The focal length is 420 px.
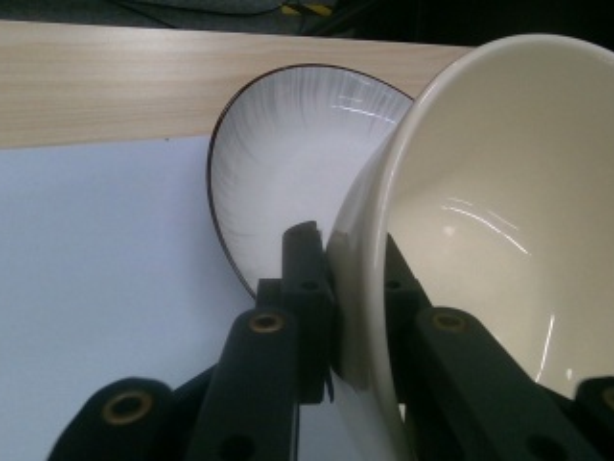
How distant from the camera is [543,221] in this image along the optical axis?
5.03 inches

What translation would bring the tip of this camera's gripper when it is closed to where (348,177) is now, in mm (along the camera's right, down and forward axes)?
(18, -38, 132)

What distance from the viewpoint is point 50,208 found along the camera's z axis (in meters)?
0.17

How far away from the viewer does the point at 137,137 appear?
232 mm

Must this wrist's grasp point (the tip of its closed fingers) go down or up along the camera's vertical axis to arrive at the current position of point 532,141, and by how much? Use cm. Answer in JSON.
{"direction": "up", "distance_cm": 3.2}

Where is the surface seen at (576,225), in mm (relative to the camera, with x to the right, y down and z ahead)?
(78, -1, 123)

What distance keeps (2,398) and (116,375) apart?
0.04 meters

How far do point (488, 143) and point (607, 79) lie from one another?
2.9cm

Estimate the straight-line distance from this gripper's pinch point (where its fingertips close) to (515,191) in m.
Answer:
0.06

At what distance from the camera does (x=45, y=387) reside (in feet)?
0.49

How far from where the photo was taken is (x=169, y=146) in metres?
0.21

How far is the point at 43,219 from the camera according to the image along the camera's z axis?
0.565 feet

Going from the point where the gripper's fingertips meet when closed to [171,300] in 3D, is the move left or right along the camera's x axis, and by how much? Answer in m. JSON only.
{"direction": "left", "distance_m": 0.065}

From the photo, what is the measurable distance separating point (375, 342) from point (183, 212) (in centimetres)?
15.2

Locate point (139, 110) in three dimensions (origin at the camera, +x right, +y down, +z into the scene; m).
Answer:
(-0.098, -0.070, 0.239)

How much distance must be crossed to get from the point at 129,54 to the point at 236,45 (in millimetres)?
76

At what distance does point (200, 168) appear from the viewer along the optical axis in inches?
8.45

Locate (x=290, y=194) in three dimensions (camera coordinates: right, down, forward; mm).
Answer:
(-9, -19, 224)

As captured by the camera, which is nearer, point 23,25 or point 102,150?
point 102,150

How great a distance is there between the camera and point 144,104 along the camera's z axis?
9.55 inches

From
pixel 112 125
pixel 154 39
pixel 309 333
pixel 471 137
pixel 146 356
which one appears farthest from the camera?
pixel 154 39

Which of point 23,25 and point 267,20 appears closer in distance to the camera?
point 23,25

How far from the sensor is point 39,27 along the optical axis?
23.5 centimetres

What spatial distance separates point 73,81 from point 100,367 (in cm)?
16.3

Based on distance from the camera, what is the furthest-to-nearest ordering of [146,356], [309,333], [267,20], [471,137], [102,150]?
[267,20] > [102,150] > [146,356] > [471,137] > [309,333]

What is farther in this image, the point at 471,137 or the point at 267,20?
the point at 267,20

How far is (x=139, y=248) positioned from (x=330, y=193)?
0.11 metres
